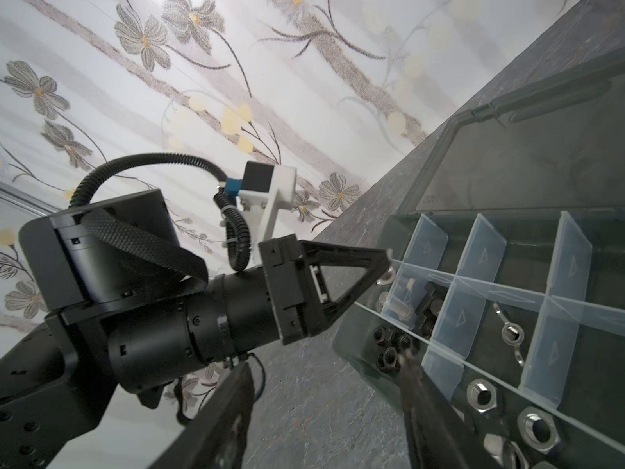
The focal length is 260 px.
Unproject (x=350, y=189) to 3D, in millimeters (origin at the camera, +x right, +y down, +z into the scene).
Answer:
(95, -102, 638)

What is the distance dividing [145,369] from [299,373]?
0.35 metres

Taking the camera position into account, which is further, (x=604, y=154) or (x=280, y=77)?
(x=280, y=77)

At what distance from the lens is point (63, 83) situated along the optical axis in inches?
22.56

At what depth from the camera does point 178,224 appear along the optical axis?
81.5 cm

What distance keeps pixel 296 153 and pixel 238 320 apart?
18.69 inches

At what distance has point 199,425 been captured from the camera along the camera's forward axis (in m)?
0.07

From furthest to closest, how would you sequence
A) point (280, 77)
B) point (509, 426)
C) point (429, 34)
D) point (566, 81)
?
point (280, 77) → point (429, 34) → point (566, 81) → point (509, 426)

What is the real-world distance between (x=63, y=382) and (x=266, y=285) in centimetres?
12.0

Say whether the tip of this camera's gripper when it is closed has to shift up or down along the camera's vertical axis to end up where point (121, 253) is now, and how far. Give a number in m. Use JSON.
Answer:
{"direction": "up", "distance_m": 0.037}

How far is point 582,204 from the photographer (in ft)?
0.74

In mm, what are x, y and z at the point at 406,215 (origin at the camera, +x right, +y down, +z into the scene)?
(130, -25, 358)

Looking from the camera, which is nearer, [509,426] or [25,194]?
[509,426]

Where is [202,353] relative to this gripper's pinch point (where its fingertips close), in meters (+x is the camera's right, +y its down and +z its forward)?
(-0.077, 0.027, 0.088)

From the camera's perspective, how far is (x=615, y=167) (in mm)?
217

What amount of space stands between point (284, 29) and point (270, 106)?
130 mm

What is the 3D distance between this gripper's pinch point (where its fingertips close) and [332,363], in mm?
358

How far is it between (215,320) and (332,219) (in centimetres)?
54.8

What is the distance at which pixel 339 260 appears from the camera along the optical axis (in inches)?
8.53

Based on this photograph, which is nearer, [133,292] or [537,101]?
[133,292]

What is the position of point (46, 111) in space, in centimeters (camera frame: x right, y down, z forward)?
(-60.0, -26.1, 62.2)

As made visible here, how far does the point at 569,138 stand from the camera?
0.863 ft

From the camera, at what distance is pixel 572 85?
0.28 metres

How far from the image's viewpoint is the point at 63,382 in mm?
157

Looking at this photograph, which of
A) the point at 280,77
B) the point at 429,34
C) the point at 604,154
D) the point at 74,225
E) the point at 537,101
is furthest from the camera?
the point at 280,77

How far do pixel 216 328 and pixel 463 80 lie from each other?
1.727ft

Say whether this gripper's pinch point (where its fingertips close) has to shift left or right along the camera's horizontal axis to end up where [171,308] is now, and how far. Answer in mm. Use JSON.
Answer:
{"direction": "left", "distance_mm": 98}
